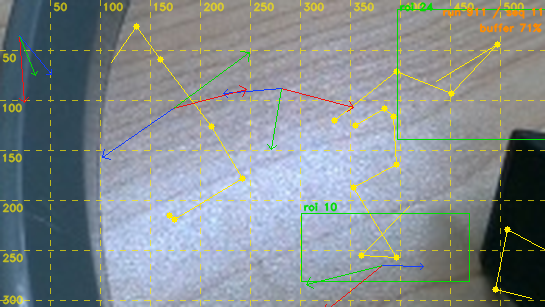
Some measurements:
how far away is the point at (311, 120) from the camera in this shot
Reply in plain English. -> Judging by eye, the point at (311, 120) is 10.9 centimeters from the camera.
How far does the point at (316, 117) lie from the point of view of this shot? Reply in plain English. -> Along the camera's viewing axis, the point at (316, 117) is 11.0 centimeters out.
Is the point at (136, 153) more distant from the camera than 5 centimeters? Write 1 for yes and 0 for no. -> 1
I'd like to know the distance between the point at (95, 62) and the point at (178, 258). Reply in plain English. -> The real-world distance between the point at (95, 62) and the point at (178, 258) is approximately 3.4 centimeters.
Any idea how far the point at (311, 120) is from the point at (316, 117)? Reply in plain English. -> The direct distance between the point at (311, 120) and the point at (316, 117) works out to 0.1 centimeters.
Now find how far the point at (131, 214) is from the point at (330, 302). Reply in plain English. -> The point at (131, 214) lies at a distance from the point at (330, 302) of about 3.4 centimeters.
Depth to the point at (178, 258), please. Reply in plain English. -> The scene depth at the point at (178, 258) is 9.4 centimeters.
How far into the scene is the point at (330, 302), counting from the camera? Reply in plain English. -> The camera sees the point at (330, 302) at a depth of 9.7 centimeters.
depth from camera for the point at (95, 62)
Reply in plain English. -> The photo places the point at (95, 62) at a depth of 8.9 centimeters.
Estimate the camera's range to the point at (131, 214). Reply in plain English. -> Along the camera's viewing axis, the point at (131, 214) is 9.5 centimeters out.
